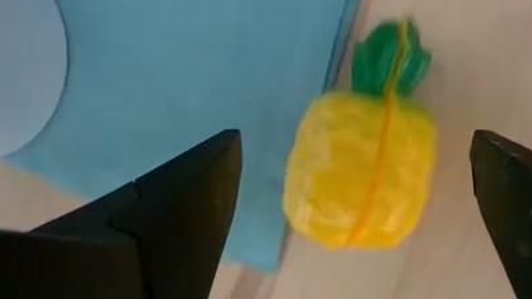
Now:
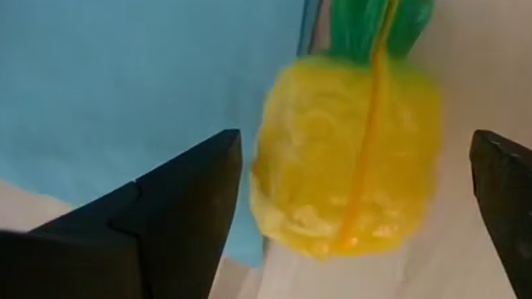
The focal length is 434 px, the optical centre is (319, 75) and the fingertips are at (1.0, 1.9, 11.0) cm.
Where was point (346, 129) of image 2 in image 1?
[364, 144]
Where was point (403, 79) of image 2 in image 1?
[407, 112]
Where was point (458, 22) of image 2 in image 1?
[449, 78]
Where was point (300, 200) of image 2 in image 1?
[327, 197]
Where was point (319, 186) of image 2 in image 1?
[342, 185]
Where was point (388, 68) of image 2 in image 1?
[397, 103]
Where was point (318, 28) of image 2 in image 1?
[339, 76]
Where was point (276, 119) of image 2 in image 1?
[312, 133]
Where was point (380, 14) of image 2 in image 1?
[392, 62]
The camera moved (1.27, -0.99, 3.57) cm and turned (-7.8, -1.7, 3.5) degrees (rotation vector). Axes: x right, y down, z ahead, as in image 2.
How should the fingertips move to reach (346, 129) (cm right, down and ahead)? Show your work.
In image 1: (364, 144)
Lens distortion: small
Without the rotation = (364, 144) rotated by (7.8, 1.7, -3.5) degrees = (379, 81)
Parallax in y = 81 - 129 = -48 px
Pixels from centre = 81 - 75 = 6 px
Depth = (focal length * move down - pixels from centre * move ahead) / parallax = (434 * (-0.99) - 6 * 3.57) / (-48) = (-429.66 - 21.42) / (-48) = -451.08 / (-48) = 9.4 cm
Right of the camera = (x - centre x) * depth / focal length = (346 - 319) * 9.4 / 434 = 0.6 cm
Down from the camera = (y - centre y) * depth / focal length = (129 - 75) * 9.4 / 434 = 1.2 cm
From the fingertips = (right, down, depth) - fingertips = (0.6, 1.2, 9.4) - (1.0, 1.9, 11.0) = (-0.4, -0.7, -1.6) cm
Would the fingertips close on that exact spot? maybe
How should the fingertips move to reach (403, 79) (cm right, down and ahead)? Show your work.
In image 1: (407, 112)
Lens distortion: small
Without the rotation = (407, 112) rotated by (7.8, 1.7, -3.5) degrees = (421, 47)
Parallax in y = 47 - 79 = -32 px
Pixels from centre = 47 - 75 = -28 px
Depth = (focal length * move down - pixels from centre * move ahead) / parallax = (434 * (-0.99) - (-28) * 3.57) / (-32) = (-429.66 - (-99.96)) / (-32) = -329.7 / (-32) = 10.3 cm
Right of the camera = (x - centre x) * depth / focal length = (403 - 319) * 10.3 / 434 = 2.0 cm
Down from the camera = (y - centre y) * depth / focal length = (79 - 75) * 10.3 / 434 = 0.1 cm
From the fingertips = (right, down, depth) - fingertips = (2.0, 0.1, 10.3) - (1.0, 1.9, 11.0) = (1.0, -1.8, -0.7) cm
Would the fingertips close on that exact spot? no
